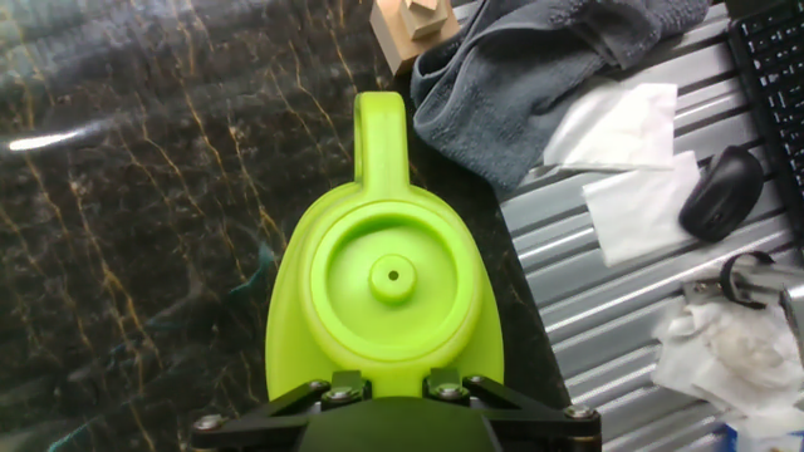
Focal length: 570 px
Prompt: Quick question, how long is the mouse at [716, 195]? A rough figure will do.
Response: About 104 millimeters.

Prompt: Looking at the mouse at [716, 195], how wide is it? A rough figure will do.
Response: About 59 millimeters.

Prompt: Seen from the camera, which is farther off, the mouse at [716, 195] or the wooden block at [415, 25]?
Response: The mouse.

